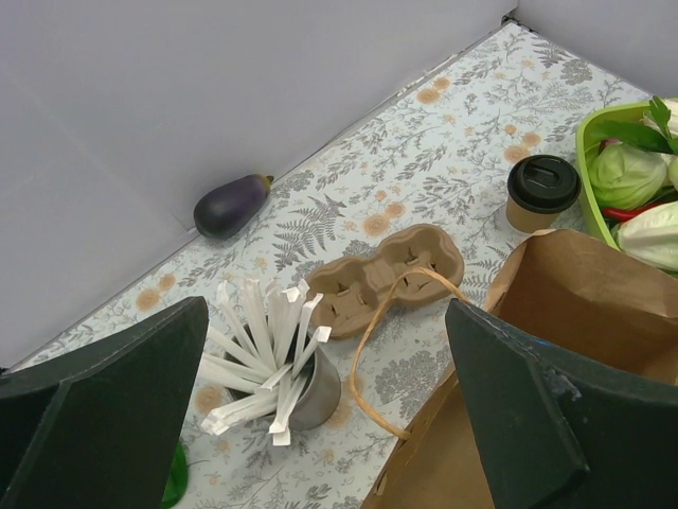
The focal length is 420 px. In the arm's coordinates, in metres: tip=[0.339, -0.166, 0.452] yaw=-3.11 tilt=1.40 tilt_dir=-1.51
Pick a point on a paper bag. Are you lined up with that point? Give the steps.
Paper bag: pixel (566, 288)
Where the gripper would land, going straight down: (380, 441)
Gap right in the picture ≈ 0.156 m
Gap up in the picture ≈ 0.077 m
Picture right, in the arm's axes = (cos(yaw), sin(yaw)) = (cos(-3.11), sin(-3.11)) = (-1.000, -0.032)
Picture up, in the arm's axes = (-sin(yaw), cos(yaw)) = (0.032, -1.000)
Move = gap right × picture right + gap up × picture up = 0.156 × (-1.000, -0.032) + 0.077 × (0.032, -1.000) = (-0.154, -0.082) m
Goal = tip + move = (0.339, -0.166) + (-0.154, -0.082) = (0.185, -0.248) m
Length of the move = √((-0.154)² + (-0.082)²) = 0.174 m
Lined up (within 0.02 m)? 0.174 ≥ 0.02, so no
